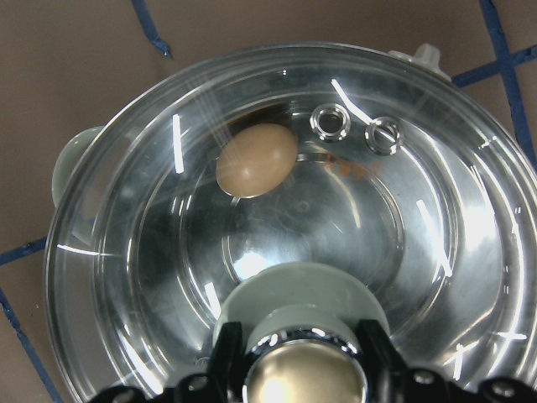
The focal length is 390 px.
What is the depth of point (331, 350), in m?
0.129
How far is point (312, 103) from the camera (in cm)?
21.5
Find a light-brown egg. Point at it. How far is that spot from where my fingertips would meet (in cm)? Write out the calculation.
Where the fingertips would meet: pixel (299, 344), depth: about 16.0 cm
Light-brown egg: pixel (256, 161), depth: about 24.9 cm
Forward = object depth - fingertip depth = 24.9 - 16.0 = 8.9 cm
Right of the fingertips: about -2.2 cm
Down from the fingertips: about -8.4 cm
Distance = sqrt(forward^2 + right^2 + down^2) = sqrt(8.9^2 + (-2.2)^2 + (-8.4)^2) = 12.4 cm
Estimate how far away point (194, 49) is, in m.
0.303
